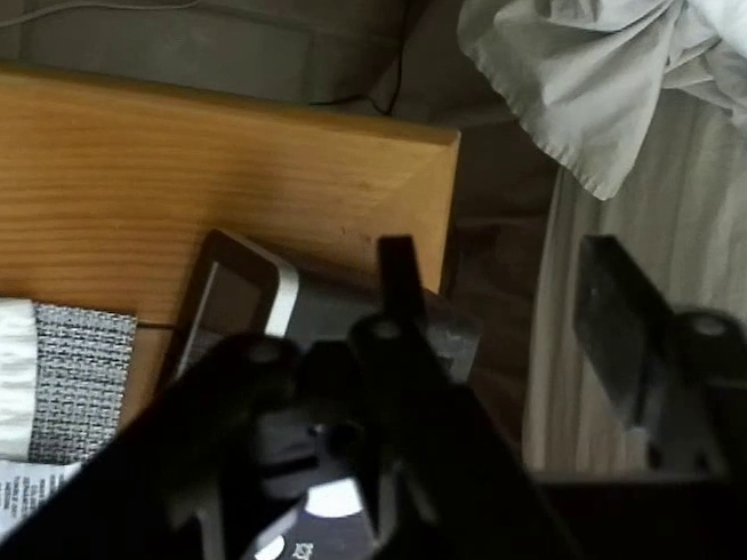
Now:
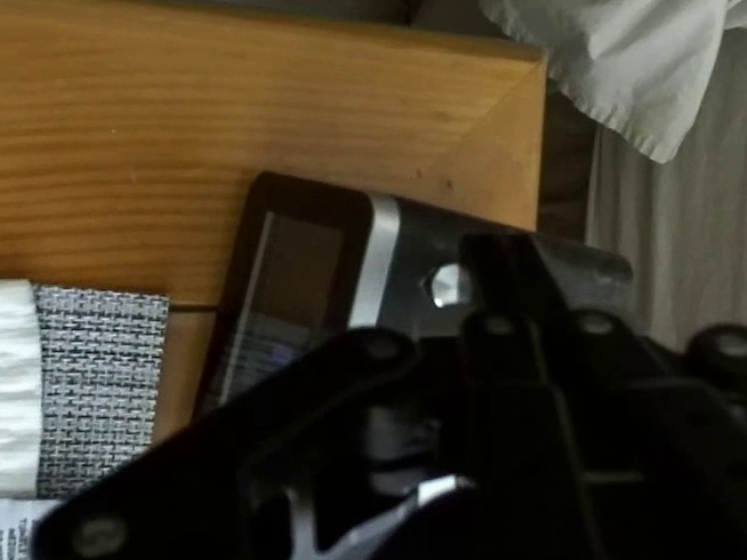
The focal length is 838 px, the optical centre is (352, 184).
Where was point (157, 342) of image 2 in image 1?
[126, 350]
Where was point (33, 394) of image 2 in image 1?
[30, 384]
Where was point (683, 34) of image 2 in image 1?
[625, 92]
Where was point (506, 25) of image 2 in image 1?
[478, 63]
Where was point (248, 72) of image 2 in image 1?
[211, 147]
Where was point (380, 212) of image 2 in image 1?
[285, 280]
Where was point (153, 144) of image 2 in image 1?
[133, 200]
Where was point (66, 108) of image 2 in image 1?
[67, 170]
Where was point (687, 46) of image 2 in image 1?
[627, 102]
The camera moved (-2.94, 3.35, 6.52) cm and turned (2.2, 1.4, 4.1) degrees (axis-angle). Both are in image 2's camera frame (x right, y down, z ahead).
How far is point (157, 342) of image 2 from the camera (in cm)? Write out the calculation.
Same point in image 1: (126, 350)
Lens distortion: small
With the camera's turn undone = (126, 350) rotated by (-2.2, -1.4, -4.1) degrees = (116, 402)
Shift in y = 402 − 342 = 60 px
Pixels from centre = 402 − 184 = 218 px
Depth = (focal length × move down − pixels from centre × move ahead) / shift = (838 × 3.35 − 218 × 6.52) / 60 = (2807.3 − 1421.36) / 60 = 1385.94 / 60 = 23.1 cm
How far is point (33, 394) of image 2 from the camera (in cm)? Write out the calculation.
Same point in image 1: (30, 384)
Lens distortion: small
With the camera's turn undone = (30, 384) rotated by (-2.2, -1.4, -4.1) degrees = (19, 444)
Shift in y = 444 − 394 = 50 px
Pixels from centre = 444 − 184 = 260 px
Depth = (focal length × move down − pixels from centre × move ahead) / shift = (838 × 3.35 − 260 × 6.52) / 50 = (2807.3 − 1695.2) / 50 = 1112.1 / 50 = 22.2 cm
